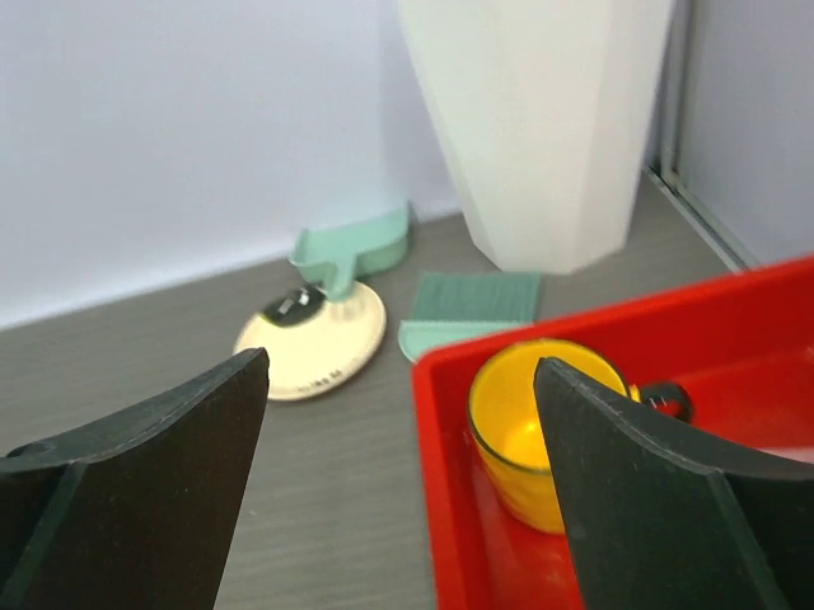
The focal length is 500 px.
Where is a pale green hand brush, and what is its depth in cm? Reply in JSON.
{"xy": [455, 308], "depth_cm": 47.2}
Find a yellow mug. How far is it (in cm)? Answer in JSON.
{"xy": [504, 422], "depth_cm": 32.1}
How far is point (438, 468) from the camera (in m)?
0.271
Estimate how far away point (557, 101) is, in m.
0.347
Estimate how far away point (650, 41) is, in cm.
33.9
